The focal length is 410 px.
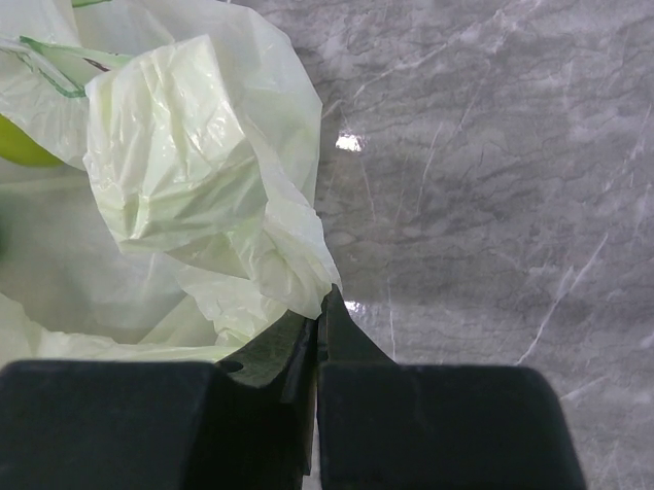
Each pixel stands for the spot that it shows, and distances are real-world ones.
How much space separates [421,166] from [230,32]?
127 mm

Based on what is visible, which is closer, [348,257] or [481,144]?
[481,144]

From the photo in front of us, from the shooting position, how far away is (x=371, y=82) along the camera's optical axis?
21.5cm

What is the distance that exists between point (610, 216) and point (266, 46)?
0.19 metres

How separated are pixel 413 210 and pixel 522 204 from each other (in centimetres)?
5.4

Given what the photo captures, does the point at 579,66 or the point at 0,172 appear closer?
the point at 579,66

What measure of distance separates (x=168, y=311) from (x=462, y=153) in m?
0.20

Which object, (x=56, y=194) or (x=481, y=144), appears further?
(x=56, y=194)

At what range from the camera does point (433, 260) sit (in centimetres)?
21.6

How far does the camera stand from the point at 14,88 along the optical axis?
0.14 meters

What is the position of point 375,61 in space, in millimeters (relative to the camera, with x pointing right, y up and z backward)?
(26, 98, -213)

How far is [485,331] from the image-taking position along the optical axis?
21.2cm

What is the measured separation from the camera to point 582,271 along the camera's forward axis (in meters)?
0.20

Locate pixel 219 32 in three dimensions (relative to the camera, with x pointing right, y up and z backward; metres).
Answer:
(-0.058, 0.116, -0.219)

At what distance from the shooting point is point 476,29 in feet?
0.65

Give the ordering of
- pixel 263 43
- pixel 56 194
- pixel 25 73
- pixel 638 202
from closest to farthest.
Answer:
1. pixel 25 73
2. pixel 638 202
3. pixel 263 43
4. pixel 56 194

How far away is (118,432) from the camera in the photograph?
0.101ft

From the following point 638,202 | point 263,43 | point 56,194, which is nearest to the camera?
point 638,202

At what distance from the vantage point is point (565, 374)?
20.3 cm

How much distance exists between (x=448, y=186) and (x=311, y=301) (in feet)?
0.39

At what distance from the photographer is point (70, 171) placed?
27.8 centimetres

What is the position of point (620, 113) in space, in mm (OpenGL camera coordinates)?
(137, 61, -184)
